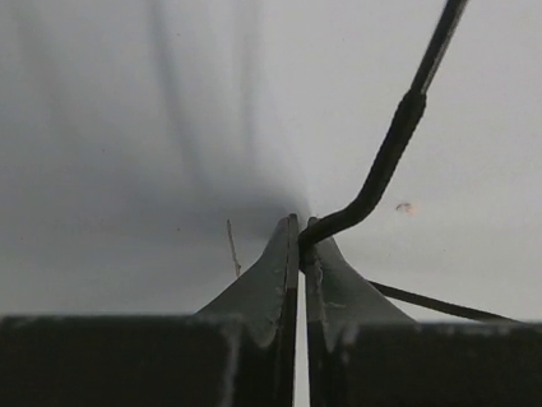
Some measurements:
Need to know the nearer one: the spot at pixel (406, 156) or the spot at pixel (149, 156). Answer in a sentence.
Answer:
Of the spot at pixel (406, 156) and the spot at pixel (149, 156), the lower depth value goes to the spot at pixel (149, 156).
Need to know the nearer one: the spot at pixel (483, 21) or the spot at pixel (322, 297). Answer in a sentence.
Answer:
Of the spot at pixel (483, 21) and the spot at pixel (322, 297), the lower depth value goes to the spot at pixel (322, 297).
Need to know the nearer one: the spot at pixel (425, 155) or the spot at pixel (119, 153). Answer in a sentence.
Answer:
Of the spot at pixel (425, 155) and the spot at pixel (119, 153), the lower depth value goes to the spot at pixel (119, 153).
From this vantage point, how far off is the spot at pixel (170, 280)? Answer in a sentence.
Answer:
The picture puts the spot at pixel (170, 280) at a depth of 5.9 inches.
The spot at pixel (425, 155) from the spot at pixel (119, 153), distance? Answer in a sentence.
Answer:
The direct distance between the spot at pixel (425, 155) and the spot at pixel (119, 153) works out to 3.8 inches.
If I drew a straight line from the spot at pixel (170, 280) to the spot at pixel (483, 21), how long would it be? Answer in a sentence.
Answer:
Taking depth into account, the spot at pixel (170, 280) and the spot at pixel (483, 21) are 5.1 inches apart.
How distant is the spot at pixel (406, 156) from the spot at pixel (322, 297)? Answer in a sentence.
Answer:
Taking depth into account, the spot at pixel (322, 297) and the spot at pixel (406, 156) are 3.5 inches apart.
